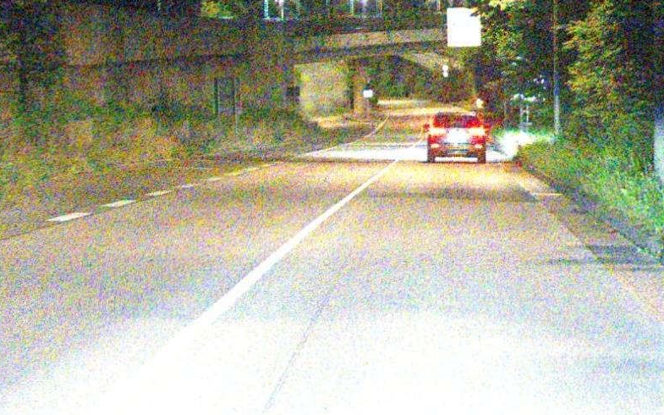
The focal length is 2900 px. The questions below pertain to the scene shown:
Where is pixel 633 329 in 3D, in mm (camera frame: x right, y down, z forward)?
(2051, 820, 19671)

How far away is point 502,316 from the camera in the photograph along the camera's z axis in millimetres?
20979

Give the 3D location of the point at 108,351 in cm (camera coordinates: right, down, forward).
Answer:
(-137, 87, 1787)

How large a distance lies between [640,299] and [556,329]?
3428 millimetres

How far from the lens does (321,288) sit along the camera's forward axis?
2428 cm

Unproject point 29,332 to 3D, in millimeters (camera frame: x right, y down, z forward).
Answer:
(-2000, 819, 19299)

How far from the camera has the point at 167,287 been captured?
24291 mm

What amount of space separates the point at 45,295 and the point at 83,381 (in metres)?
7.19

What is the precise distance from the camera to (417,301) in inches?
882

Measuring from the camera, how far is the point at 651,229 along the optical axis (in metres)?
33.5

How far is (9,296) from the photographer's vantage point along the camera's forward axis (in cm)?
2295

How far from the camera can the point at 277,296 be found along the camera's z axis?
23.2 m

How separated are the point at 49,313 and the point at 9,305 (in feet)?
3.21

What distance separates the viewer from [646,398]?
15.2m

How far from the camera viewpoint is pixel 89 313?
2110 centimetres

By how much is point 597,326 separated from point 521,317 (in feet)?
3.28

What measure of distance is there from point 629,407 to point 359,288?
381 inches
